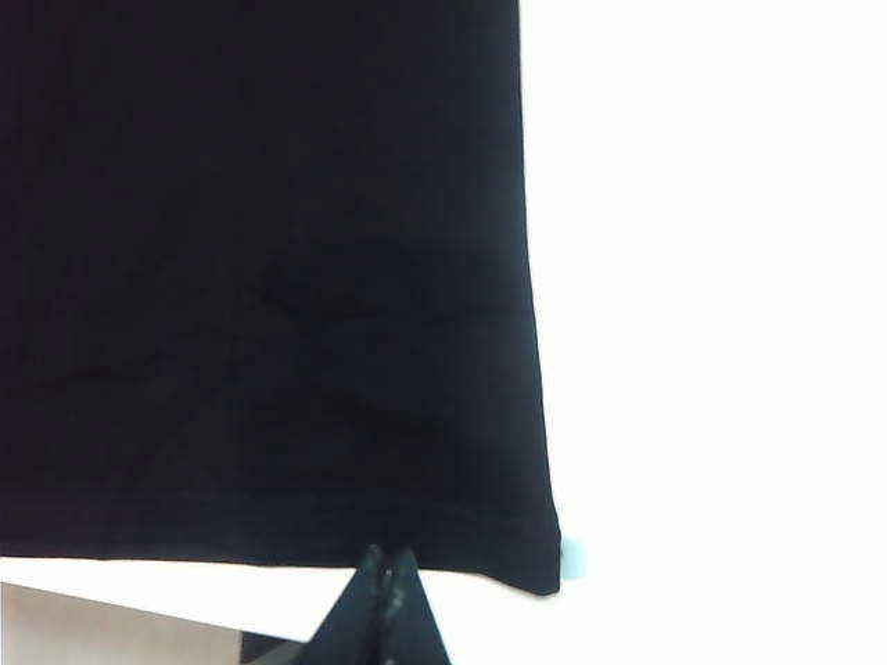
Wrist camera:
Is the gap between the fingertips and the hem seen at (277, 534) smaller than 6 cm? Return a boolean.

false

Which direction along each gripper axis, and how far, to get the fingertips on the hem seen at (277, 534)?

5.4 cm left, 9.6 cm down and 9.0 cm forward

